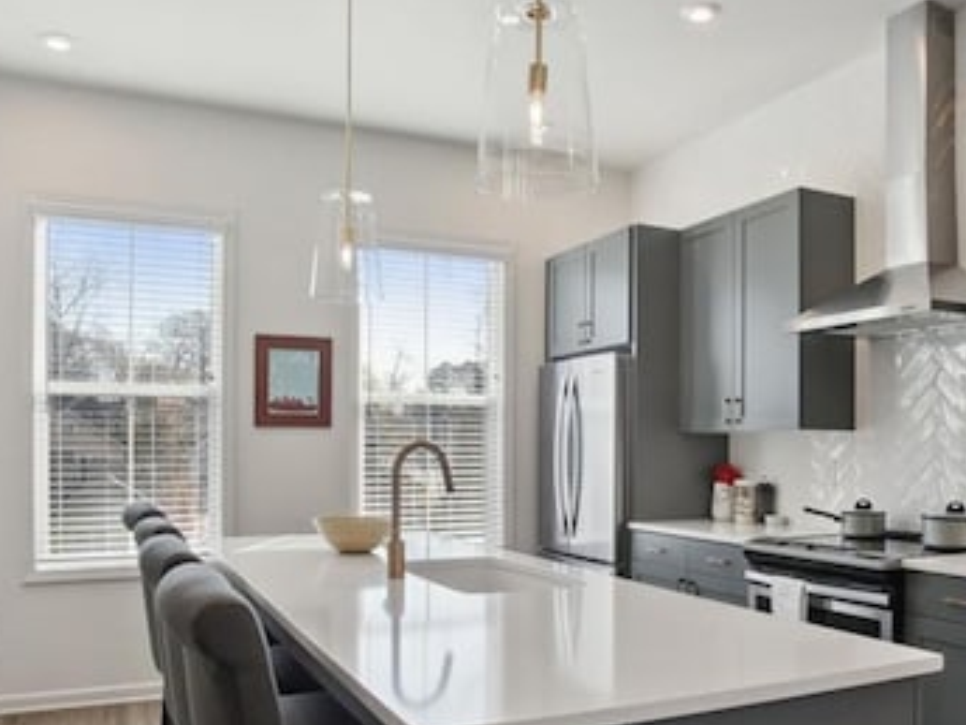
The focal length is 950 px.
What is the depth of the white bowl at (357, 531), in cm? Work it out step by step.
Endpoints: (316, 527), (390, 527)
Actual size ≈ 25.7 cm
Size in the image = 390 − 316 = 74 px
Depth = focal length × actual size / size in the image = 950 × 25.7 / 74 = 329.9 cm
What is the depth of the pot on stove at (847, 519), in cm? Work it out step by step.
Endpoints: (802, 508), (887, 531)
Actual size ≈ 35.1 cm
Size in the image = √((887 − 802)² + (531 − 508)²) = 88 px
Depth = focal length × actual size / size in the image = 950 × 35.1 / 88 = 378.9 cm
